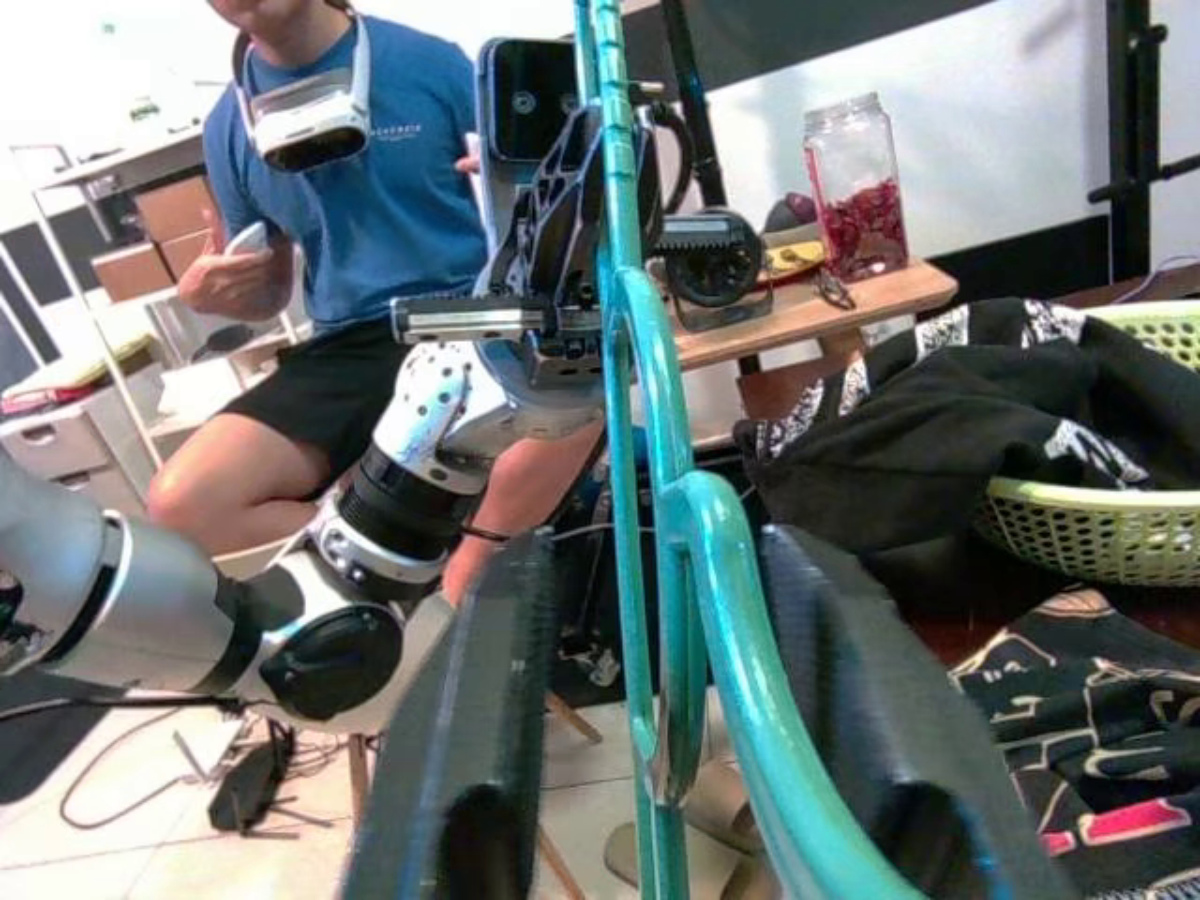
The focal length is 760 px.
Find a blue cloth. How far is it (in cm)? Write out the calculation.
Location: (385, 225)
Endpoints: (222, 214), (462, 139)
Size in pixels = √((462 − 222)² + (214 − 139)²) = 251 px
Actual size ≈ 34.8 cm
Distance from the camera = focal length × actual size / size in pixels = 760 × 34.8 / 251 = 105.4 cm
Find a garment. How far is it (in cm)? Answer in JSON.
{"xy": [1019, 389], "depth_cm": 46.7}
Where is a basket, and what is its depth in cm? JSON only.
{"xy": [1097, 535], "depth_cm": 42.1}
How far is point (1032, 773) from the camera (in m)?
0.325
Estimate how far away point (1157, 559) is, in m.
0.421
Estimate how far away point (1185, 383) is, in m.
0.459
